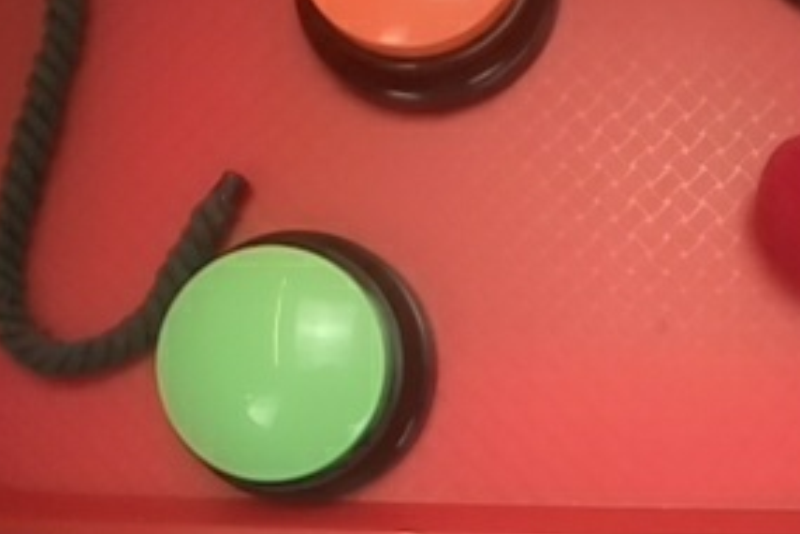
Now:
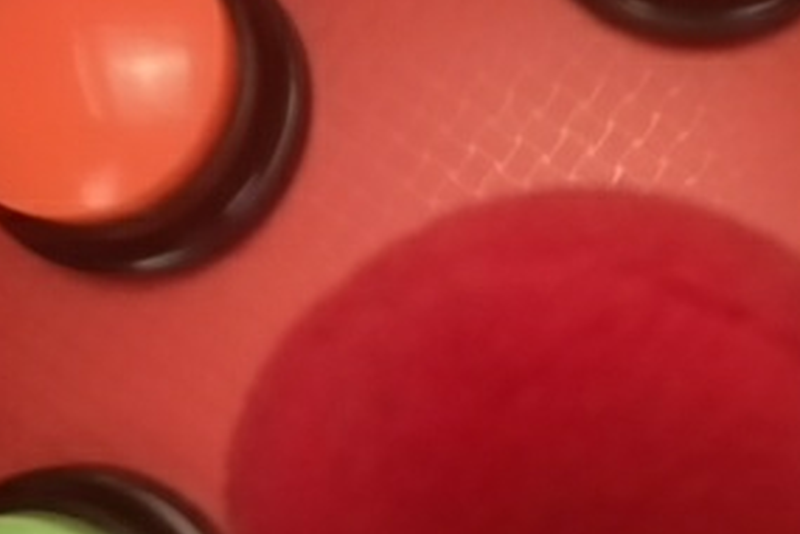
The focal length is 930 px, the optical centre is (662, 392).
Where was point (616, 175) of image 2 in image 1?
[769, 105]
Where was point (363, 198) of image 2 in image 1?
[581, 86]
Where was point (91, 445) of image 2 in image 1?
[341, 225]
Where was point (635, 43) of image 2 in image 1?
[799, 15]
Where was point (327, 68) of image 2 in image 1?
out of view
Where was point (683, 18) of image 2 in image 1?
out of view
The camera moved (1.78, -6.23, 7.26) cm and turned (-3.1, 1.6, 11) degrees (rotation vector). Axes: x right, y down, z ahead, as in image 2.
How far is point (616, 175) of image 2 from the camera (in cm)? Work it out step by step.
Same point in image 1: (769, 105)
Lens distortion: small
Without the rotation = (769, 105) rotated by (3.1, -1.6, -11) degrees = (682, 37)
Parallax in y = 37 - 175 = -138 px
Pixels from centre = 37 - 392 = -355 px
Depth = (focal length * move down - pixels from centre * move ahead) / parallax = (930 * (-6.23) - (-355) * 7.26) / (-138) = (-5793.9 - (-2577.3)) / (-138) = -3216.6 / (-138) = 23.3 cm
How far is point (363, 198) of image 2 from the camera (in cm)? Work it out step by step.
Same point in image 1: (581, 86)
Lens distortion: small
Without the rotation = (581, 86) rotated by (3.1, -1.6, -11) degrees = (490, 52)
Parallax in y = 52 - 198 = -146 px
Pixels from centre = 52 - 392 = -340 px
Depth = (focal length * move down - pixels from centre * move ahead) / parallax = (930 * (-6.23) - (-340) * 7.26) / (-146) = (-5793.9 - (-2468.4)) / (-146) = -3325.5 / (-146) = 22.8 cm
